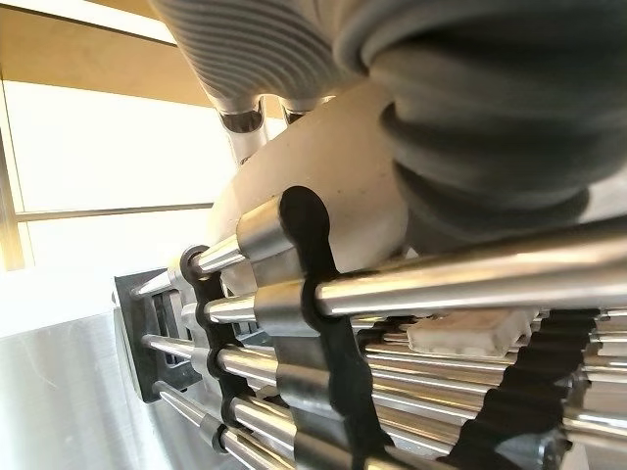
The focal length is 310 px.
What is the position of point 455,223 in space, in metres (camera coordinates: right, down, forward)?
(0.027, -0.006, 0.062)

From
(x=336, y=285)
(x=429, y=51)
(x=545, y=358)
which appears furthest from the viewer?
(x=545, y=358)

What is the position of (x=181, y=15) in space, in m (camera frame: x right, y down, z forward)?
(-0.031, -0.054, 0.069)

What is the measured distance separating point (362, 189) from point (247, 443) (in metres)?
0.100

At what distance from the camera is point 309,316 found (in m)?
0.070

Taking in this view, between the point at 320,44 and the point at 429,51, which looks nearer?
the point at 429,51

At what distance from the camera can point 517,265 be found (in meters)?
0.044

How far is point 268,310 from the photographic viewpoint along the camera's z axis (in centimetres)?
7.7

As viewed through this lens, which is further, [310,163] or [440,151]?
[310,163]

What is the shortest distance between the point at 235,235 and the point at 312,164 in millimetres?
30

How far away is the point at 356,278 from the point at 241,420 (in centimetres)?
7.9

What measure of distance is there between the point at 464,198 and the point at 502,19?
2.8 cm

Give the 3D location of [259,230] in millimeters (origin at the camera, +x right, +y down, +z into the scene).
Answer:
(-15, -5, 75)

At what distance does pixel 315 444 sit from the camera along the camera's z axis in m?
0.077

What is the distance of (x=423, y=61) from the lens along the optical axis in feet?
0.159

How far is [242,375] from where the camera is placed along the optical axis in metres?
0.106

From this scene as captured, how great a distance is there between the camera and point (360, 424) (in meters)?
0.072

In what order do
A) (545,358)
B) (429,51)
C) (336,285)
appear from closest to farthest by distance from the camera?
1. (429,51)
2. (336,285)
3. (545,358)

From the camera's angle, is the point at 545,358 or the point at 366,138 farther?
the point at 545,358

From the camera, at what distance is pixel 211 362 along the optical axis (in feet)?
0.382

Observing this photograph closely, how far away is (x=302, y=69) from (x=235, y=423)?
0.403 ft

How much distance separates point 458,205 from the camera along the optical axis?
0.200ft

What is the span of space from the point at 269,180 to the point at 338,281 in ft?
0.145
